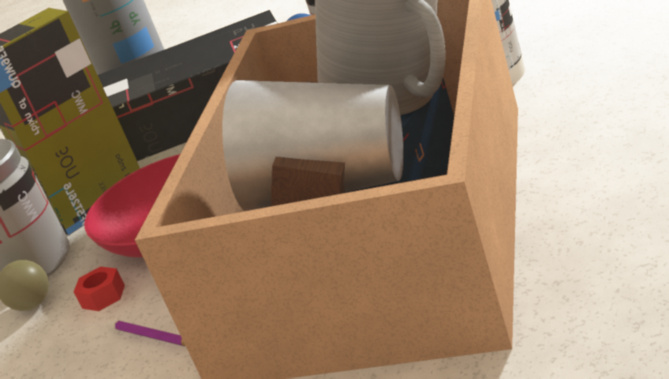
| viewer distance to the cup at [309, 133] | 67 cm |
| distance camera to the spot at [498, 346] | 64 cm |
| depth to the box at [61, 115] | 91 cm |
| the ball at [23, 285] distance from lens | 83 cm |
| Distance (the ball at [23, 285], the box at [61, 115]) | 16 cm |
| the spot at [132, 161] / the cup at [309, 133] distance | 34 cm |
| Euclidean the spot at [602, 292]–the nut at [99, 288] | 37 cm |
